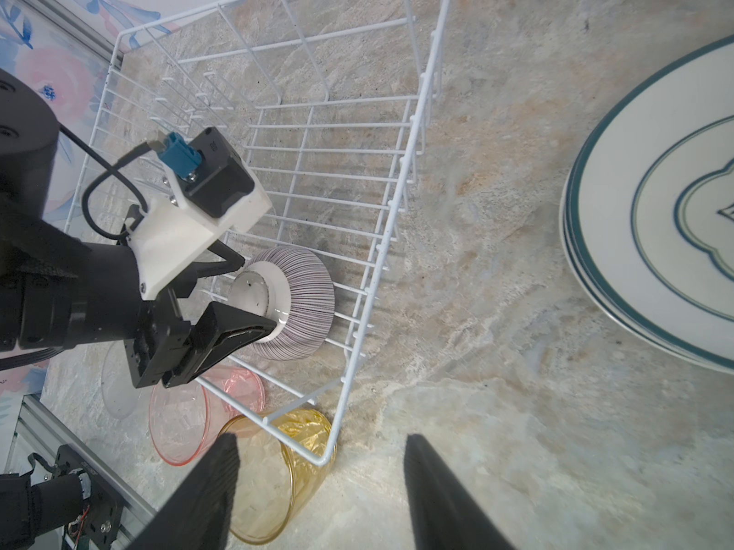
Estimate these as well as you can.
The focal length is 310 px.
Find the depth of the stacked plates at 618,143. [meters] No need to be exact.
0.22 m
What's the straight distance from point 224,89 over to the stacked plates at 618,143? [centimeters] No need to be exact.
47 cm
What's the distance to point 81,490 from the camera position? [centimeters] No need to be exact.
40 cm
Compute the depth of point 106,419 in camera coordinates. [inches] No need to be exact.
17 in
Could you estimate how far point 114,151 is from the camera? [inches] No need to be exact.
22 in
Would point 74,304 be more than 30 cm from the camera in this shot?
no
